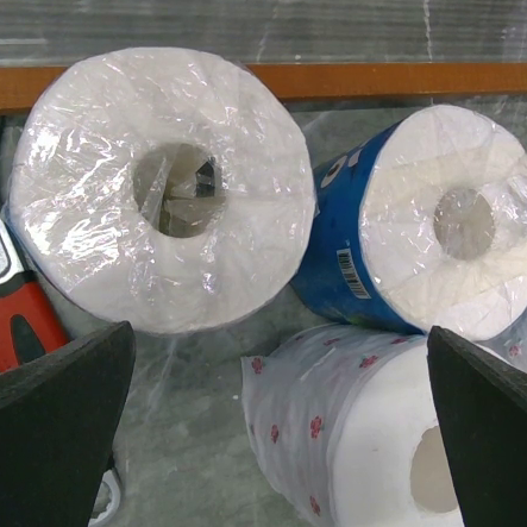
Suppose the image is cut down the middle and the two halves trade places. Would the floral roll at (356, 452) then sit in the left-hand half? Yes.
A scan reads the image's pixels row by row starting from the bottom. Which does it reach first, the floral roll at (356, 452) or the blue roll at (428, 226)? The floral roll.
